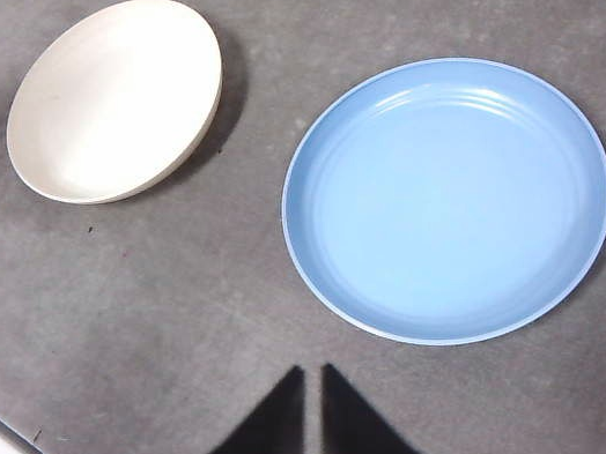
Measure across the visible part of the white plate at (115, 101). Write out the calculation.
Real span ~ 19.8 cm
Opposite edges: (32, 188), (204, 17)
Span in pixels = sqrt((204 - 32)**2 + (188 - 17)**2) = 243 px
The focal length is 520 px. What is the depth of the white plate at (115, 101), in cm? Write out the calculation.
Distance from the camera = focal length * real span / span in pixels = 520 * 19.8 / 243 = 42.4 cm
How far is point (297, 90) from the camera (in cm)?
41.6
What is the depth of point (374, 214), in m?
0.355
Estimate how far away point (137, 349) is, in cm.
37.2
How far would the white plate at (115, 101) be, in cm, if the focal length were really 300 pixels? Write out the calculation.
Distance from the camera = focal length * real span / span in pixels = 300 * 19.8 / 243 = 24.4 cm
